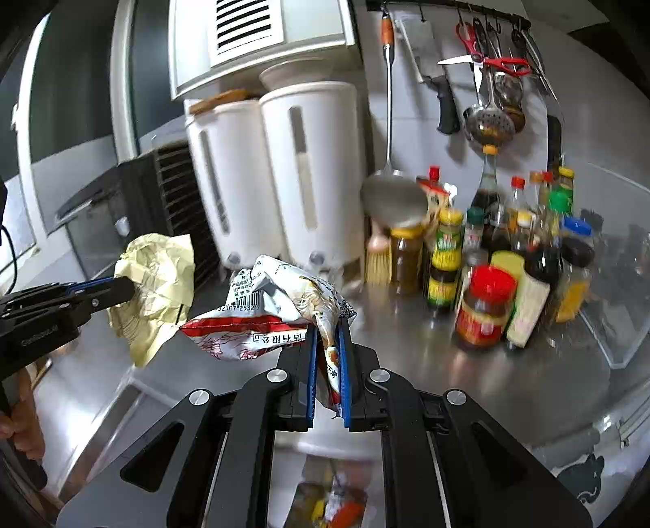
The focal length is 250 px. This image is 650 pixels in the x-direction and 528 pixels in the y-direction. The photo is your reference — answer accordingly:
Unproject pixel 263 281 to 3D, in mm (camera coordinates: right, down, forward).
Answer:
(-31, 7, 128)

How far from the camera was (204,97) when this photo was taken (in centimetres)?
50.3

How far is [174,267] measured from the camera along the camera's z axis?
0.519 feet

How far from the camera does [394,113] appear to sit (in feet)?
1.434

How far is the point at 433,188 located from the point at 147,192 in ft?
1.780

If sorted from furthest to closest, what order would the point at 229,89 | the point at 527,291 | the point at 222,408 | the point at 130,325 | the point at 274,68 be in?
the point at 229,89 > the point at 274,68 > the point at 527,291 > the point at 130,325 > the point at 222,408

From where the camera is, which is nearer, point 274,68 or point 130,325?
point 130,325

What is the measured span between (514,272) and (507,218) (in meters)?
0.122

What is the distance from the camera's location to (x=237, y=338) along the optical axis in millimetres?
127

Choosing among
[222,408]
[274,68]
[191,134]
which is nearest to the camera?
[222,408]

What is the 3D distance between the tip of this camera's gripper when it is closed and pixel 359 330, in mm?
292

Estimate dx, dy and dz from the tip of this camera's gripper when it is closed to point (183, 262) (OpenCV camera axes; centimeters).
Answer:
(-10.9, -4.0, 4.0)

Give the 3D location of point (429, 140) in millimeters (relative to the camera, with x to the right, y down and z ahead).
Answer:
(224, -270, 450)

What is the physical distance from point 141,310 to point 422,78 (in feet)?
1.910

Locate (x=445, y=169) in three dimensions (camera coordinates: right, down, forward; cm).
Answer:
(26.5, -21.4, 47.2)

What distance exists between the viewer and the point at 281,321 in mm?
125

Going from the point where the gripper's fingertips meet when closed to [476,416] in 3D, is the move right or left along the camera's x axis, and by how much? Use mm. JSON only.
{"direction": "right", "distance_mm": 41}

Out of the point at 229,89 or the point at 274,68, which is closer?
the point at 274,68

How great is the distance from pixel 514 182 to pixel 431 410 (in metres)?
0.506

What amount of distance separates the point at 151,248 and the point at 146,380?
320 mm

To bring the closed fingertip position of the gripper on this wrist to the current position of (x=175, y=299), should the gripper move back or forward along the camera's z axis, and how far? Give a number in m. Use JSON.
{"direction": "forward", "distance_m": 0.021}

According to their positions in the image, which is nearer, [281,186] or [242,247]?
[281,186]

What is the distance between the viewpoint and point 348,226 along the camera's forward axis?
42.9 cm

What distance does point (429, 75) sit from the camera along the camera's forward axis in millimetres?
355

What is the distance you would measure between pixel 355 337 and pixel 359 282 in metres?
0.142

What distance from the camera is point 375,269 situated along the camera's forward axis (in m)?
0.497

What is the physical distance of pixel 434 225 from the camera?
0.407 m
